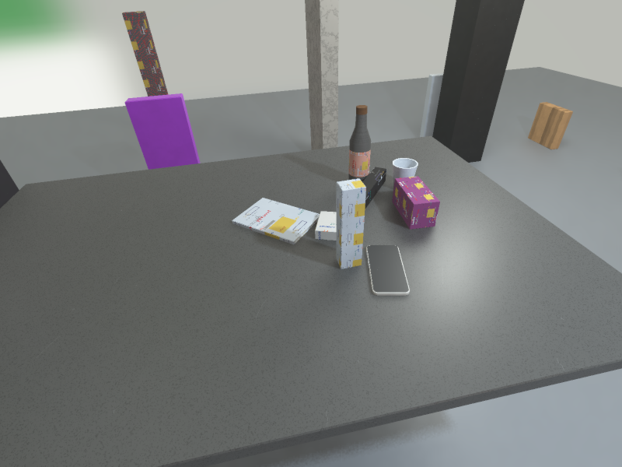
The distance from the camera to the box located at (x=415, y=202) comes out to 795 mm.
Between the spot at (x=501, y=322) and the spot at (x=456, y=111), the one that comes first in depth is the spot at (x=501, y=322).
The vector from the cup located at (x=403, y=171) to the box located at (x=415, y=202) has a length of 174 mm.
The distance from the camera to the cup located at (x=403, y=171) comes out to 937 mm.
